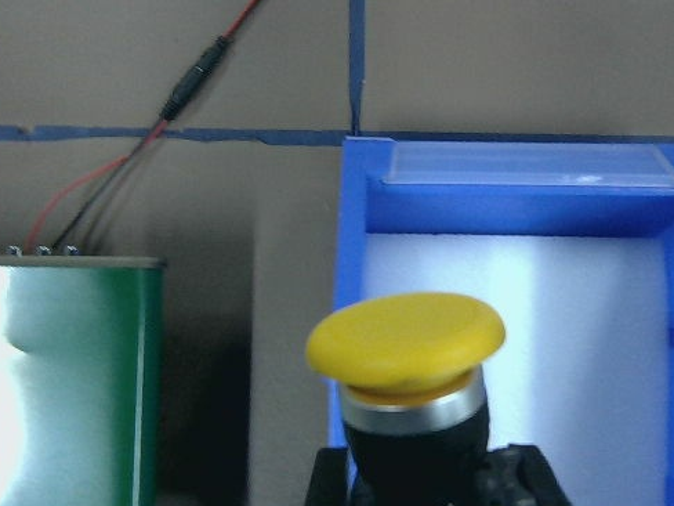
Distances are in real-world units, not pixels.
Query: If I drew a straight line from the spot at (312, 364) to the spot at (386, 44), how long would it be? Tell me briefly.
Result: It's about 30.2 cm.
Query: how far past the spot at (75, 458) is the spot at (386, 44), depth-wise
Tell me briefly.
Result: It's 7.3 cm farther away.
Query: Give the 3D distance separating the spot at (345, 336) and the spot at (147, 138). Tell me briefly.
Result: 30.0 cm or so.
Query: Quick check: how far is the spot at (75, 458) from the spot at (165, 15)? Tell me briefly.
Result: I get 25.9 cm.
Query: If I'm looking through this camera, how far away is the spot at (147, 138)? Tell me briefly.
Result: 39.9 cm from the camera.
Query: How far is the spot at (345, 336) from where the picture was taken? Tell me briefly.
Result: Depth: 13.6 cm.
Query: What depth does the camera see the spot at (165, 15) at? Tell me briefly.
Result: It's 40.2 cm away.
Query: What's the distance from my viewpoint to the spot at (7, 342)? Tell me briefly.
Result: Estimated at 32.8 cm.
